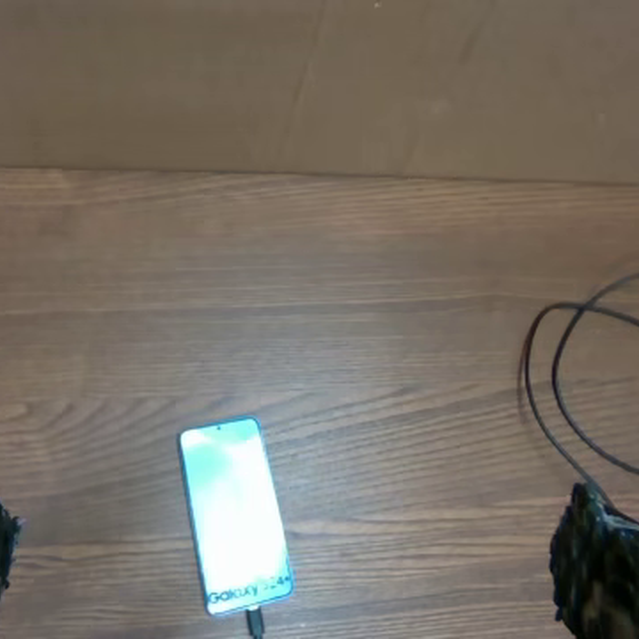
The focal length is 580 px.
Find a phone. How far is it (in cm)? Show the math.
Pixel: (231, 499)
Edges: (192, 524), (277, 507)
Apparent size = √((277 − 192)² + (524 − 507)²) = 87 px
True size ≈ 7.6 cm
Depth = focal length × true size ÷ apparent size = 580 × 7.6 ÷ 87 = 50.7 cm
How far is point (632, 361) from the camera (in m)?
0.652
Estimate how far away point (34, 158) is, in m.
0.599
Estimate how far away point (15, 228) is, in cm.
58.2
